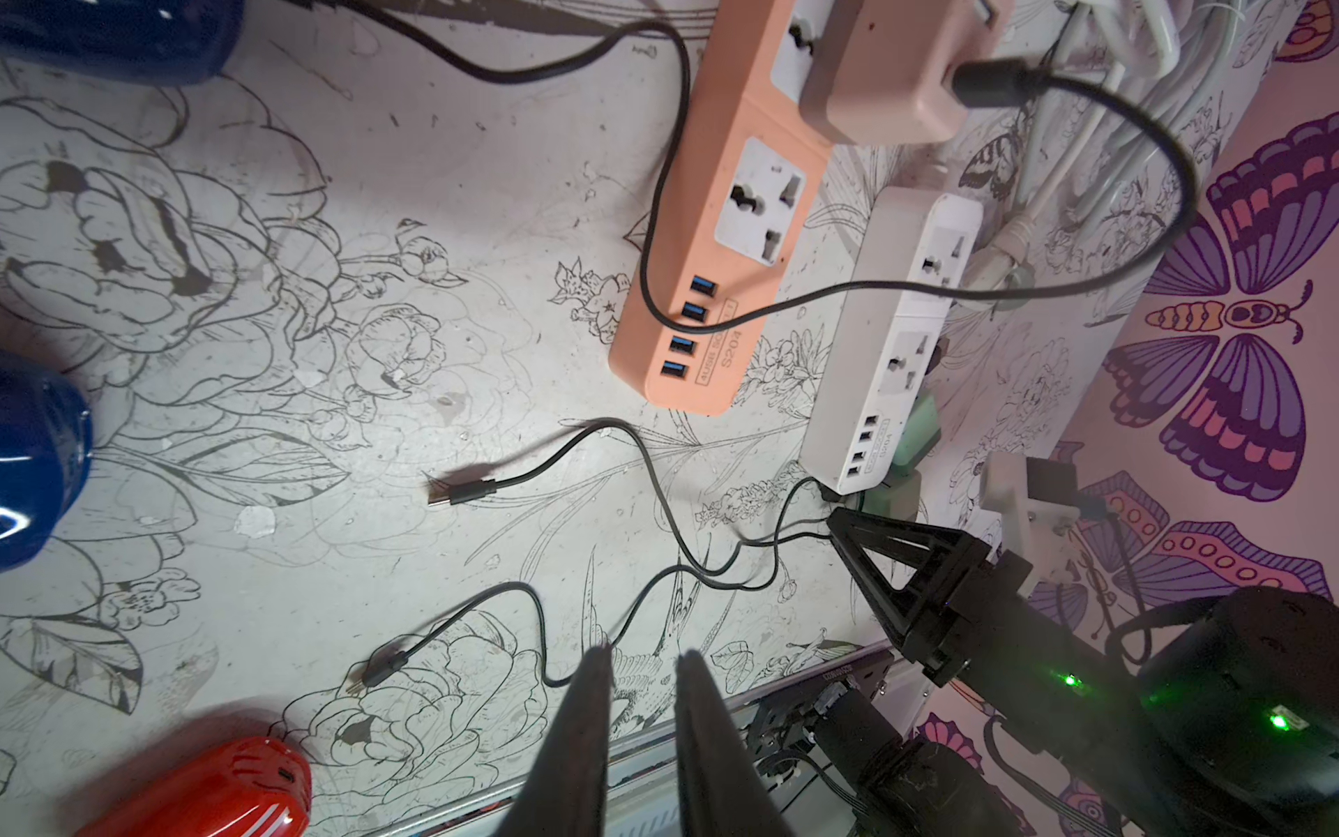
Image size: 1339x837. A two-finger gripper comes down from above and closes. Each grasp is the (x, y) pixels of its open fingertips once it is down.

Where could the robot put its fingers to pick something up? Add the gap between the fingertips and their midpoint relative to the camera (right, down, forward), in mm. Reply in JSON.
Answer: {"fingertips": [[383, 628], [428, 664]], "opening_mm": 32, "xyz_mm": [-106, 98, 207]}

